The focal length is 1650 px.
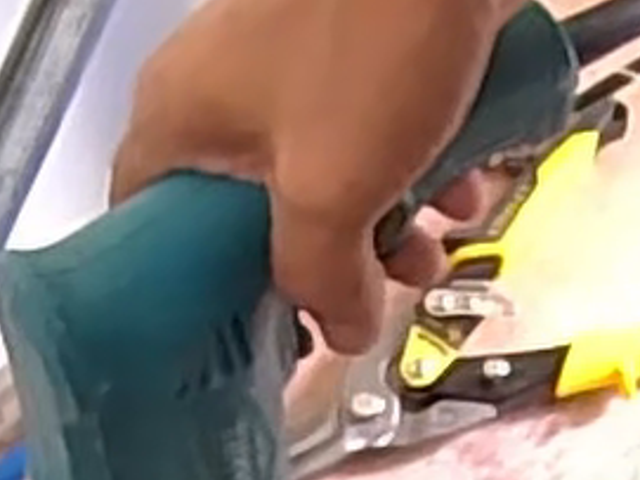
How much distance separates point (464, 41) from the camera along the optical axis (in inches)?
15.54

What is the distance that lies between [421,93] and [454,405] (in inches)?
11.82

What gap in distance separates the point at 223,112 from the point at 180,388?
7.6cm

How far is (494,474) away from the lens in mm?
676

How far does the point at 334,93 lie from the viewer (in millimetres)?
393

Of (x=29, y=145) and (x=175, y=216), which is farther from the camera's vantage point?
(x=29, y=145)

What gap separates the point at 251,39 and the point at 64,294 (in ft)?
0.254

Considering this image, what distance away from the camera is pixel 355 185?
1.299 ft

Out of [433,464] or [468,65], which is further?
[433,464]

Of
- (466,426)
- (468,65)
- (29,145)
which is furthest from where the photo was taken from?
(29,145)

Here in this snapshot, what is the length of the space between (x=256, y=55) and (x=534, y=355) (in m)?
0.310

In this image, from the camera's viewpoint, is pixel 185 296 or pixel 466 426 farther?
pixel 466 426

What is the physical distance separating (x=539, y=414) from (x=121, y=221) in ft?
0.989

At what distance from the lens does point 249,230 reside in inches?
16.87

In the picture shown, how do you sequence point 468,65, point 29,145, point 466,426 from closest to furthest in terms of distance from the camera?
point 468,65 → point 466,426 → point 29,145

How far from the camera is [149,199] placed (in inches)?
17.06

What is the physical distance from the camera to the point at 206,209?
0.425 meters

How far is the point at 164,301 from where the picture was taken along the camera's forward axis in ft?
1.392

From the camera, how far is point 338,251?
0.411 meters

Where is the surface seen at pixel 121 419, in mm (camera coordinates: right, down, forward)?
(-51, 46, 433)

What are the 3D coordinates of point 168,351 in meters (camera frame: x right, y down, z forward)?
(-0.038, 0.028, 0.429)

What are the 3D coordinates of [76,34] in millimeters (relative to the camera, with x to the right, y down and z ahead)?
(-132, -112, 911)

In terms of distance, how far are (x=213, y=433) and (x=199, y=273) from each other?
0.171 feet
